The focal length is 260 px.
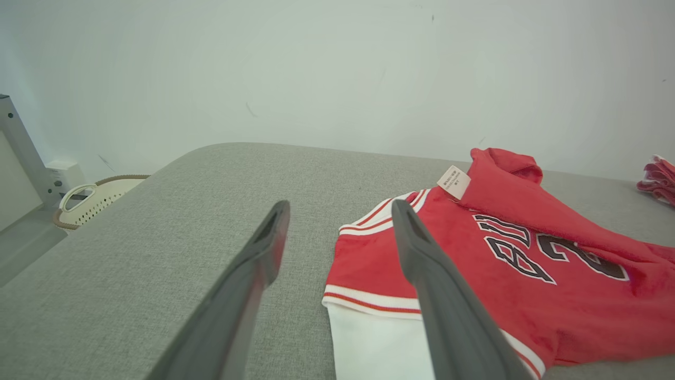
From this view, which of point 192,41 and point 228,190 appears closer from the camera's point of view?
point 228,190

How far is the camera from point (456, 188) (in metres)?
0.26

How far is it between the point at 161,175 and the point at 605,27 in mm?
862

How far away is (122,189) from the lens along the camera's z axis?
65.2 cm

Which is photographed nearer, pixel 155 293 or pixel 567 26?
pixel 155 293

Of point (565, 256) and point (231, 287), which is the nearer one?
point (231, 287)

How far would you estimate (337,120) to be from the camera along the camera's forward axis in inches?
23.46

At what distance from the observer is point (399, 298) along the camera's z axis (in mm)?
188

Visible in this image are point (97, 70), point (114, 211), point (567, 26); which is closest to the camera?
point (114, 211)

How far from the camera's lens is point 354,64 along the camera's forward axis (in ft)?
1.77

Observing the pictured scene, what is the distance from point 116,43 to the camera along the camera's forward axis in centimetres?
53.5

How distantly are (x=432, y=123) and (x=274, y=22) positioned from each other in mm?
405

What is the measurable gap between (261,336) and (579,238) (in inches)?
11.71

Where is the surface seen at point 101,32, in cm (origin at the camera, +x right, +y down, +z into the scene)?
(-52.3, -37.5, 52.6)

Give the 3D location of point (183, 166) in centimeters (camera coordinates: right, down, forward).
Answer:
(-22.6, -5.1, 37.2)

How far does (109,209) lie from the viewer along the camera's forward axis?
282 mm

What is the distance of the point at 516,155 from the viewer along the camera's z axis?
0.970ft

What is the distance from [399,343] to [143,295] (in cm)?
19.1

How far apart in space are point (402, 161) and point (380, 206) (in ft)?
0.57

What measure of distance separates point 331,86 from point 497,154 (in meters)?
0.39

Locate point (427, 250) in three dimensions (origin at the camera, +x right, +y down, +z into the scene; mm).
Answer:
(27, 15, 76)

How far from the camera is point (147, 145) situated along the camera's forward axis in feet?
2.11

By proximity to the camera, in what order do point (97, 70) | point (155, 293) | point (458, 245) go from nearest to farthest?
point (155, 293)
point (458, 245)
point (97, 70)
